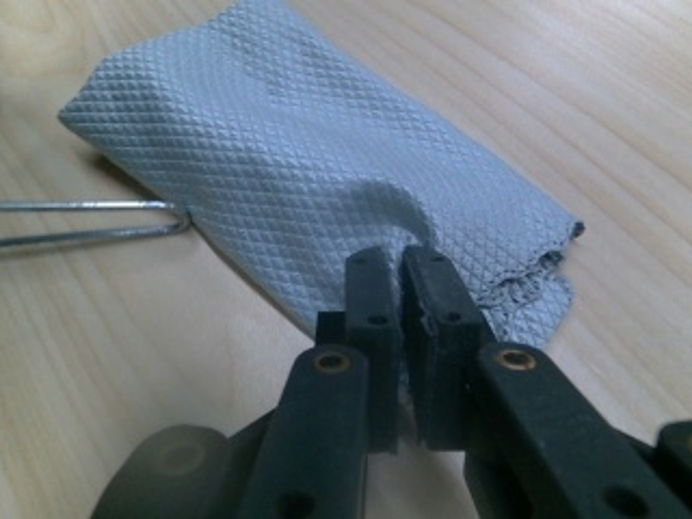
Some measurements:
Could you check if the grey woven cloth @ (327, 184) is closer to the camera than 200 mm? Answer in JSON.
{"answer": true}
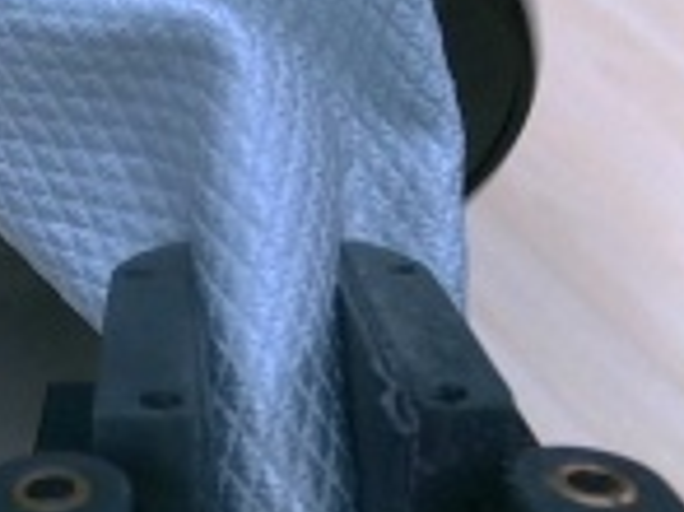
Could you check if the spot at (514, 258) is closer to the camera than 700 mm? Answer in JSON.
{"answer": true}
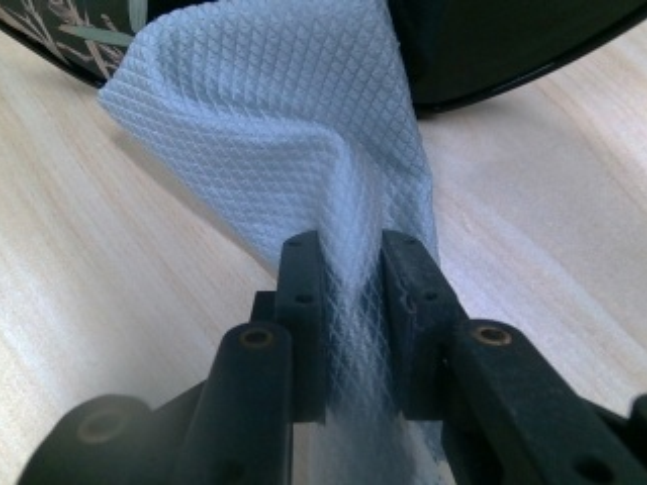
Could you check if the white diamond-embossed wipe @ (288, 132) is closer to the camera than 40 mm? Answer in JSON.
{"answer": false}
